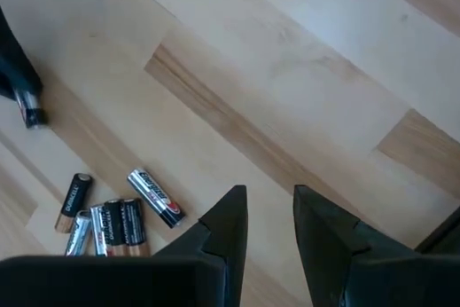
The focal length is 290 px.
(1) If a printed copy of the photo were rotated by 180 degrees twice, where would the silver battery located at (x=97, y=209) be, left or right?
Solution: Left
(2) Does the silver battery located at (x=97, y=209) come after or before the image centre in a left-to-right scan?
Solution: Before
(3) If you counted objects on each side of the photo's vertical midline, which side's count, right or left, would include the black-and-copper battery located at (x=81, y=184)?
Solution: Left
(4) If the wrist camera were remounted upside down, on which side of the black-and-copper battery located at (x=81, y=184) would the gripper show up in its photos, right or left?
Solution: Left
